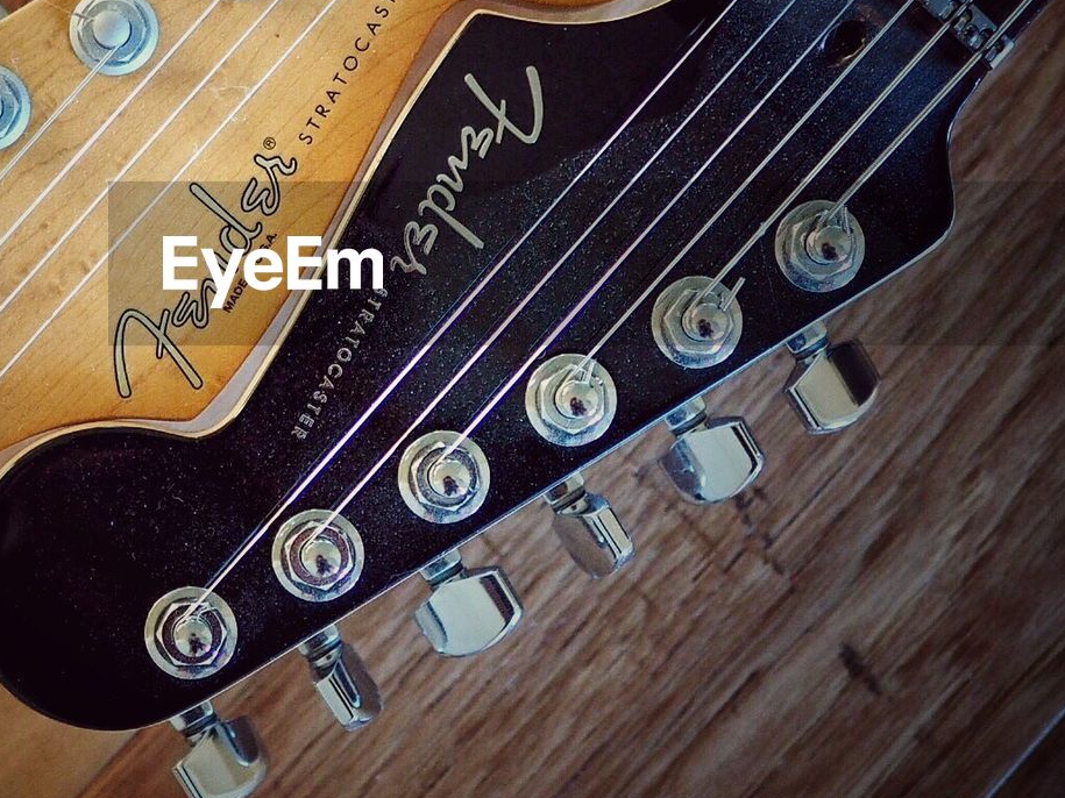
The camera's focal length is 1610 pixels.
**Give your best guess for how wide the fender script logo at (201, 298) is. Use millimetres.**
I'd say 17 millimetres.

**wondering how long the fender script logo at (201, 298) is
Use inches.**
Maybe 2 inches.

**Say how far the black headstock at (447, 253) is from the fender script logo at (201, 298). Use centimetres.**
I'd say 4 centimetres.

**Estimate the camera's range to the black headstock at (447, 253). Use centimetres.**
Its depth is about 27 centimetres.

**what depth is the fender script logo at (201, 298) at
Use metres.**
0.28 metres from the camera.

